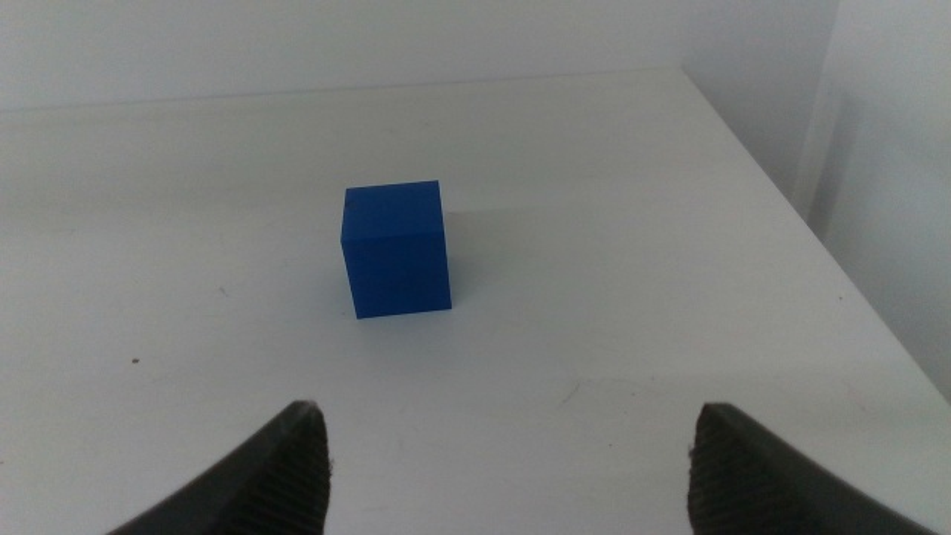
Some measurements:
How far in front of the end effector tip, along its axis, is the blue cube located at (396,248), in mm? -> 211 mm
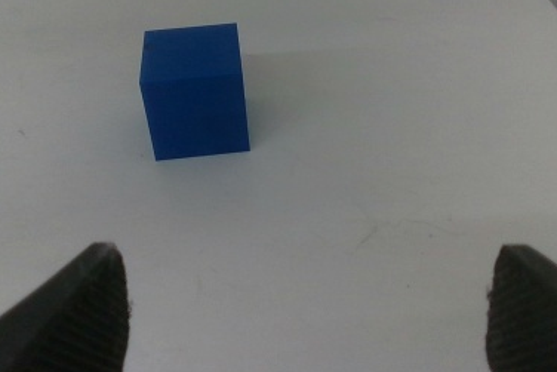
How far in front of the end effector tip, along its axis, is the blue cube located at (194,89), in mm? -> 211 mm
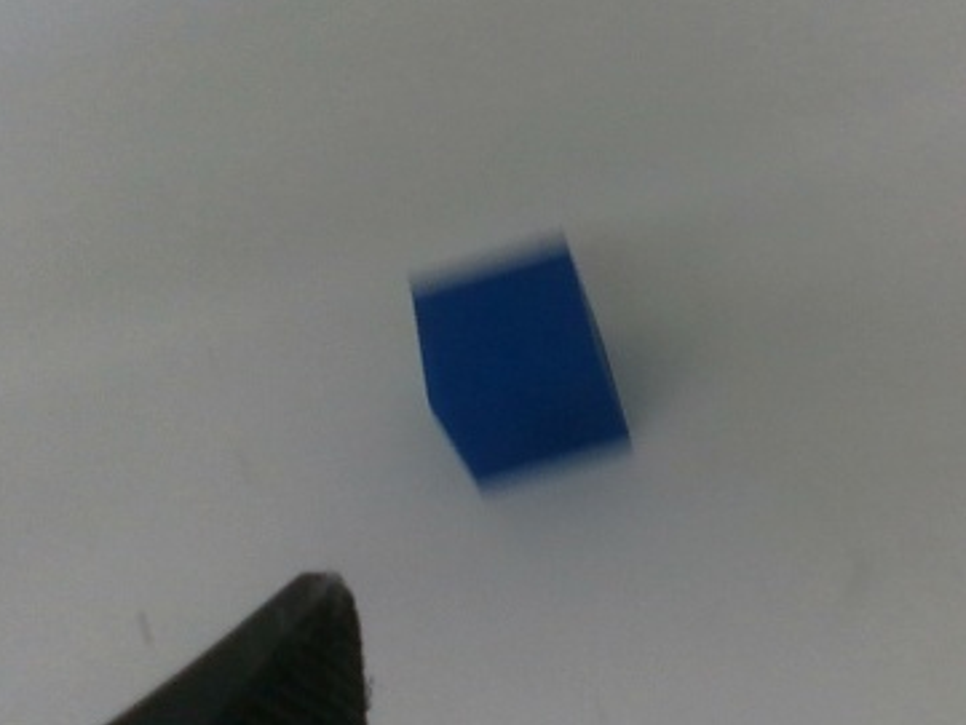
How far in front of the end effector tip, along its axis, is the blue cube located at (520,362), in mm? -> 218 mm
